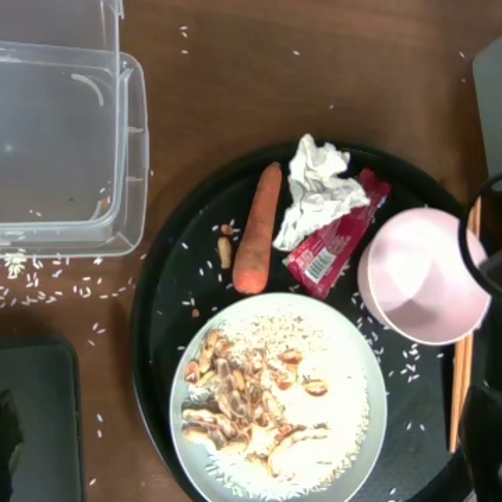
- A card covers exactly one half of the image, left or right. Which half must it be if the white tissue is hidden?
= right
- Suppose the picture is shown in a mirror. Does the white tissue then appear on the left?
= yes
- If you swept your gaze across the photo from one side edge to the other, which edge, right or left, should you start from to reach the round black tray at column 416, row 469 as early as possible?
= right
